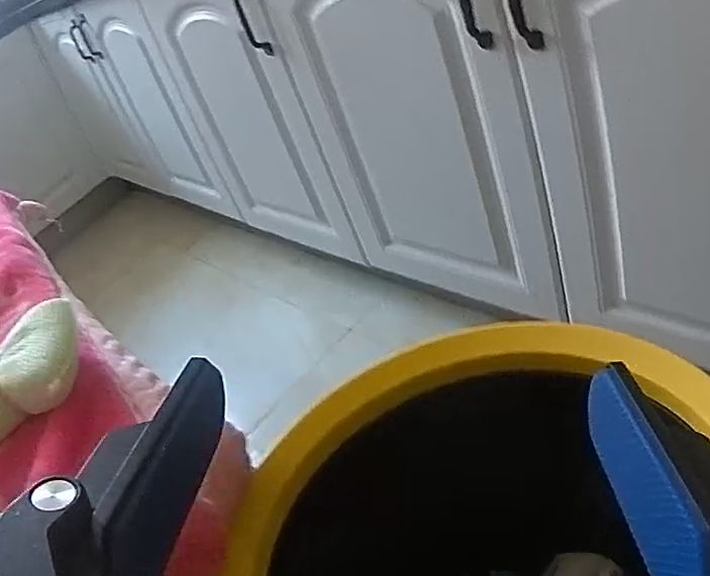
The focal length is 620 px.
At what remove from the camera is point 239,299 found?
136.3 cm

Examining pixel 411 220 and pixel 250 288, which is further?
pixel 250 288

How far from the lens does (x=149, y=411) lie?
0.33m

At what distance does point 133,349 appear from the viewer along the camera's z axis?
4.472 feet

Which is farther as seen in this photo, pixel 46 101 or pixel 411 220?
pixel 46 101

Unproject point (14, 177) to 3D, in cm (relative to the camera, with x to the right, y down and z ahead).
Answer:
(-106.8, -31.4, 170.4)

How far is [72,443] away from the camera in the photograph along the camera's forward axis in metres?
0.32

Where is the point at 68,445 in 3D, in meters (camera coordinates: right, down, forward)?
(-0.161, 0.091, 0.314)

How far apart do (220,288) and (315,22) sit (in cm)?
78.2

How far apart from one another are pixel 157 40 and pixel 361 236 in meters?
0.56

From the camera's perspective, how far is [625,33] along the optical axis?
19.08 inches

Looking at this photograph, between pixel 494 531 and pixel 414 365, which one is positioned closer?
pixel 414 365

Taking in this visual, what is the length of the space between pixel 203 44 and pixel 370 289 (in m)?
0.56

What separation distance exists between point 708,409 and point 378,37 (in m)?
0.60

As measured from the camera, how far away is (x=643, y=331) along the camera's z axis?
0.74 m

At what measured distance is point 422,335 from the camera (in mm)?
1095

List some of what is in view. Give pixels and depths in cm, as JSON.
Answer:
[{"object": "yellow-rimmed bin", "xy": [311, 431], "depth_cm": 34.6}]

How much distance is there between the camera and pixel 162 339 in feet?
4.45
